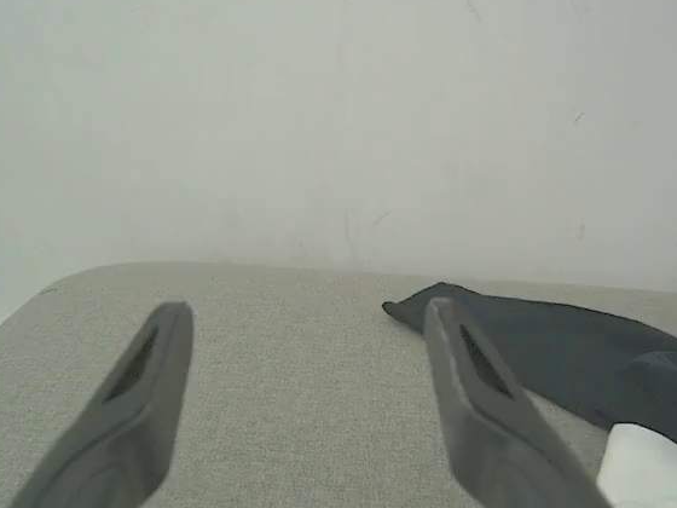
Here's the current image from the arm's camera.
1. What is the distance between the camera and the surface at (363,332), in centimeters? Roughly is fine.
The surface at (363,332) sits about 46 cm away.
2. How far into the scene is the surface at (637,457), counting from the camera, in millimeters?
About 295 mm.
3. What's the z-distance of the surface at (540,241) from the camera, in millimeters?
688 mm from the camera.
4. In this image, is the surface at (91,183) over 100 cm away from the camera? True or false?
False
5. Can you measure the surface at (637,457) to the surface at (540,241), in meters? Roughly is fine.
roughly 0.42 m
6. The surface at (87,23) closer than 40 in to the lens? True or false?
True
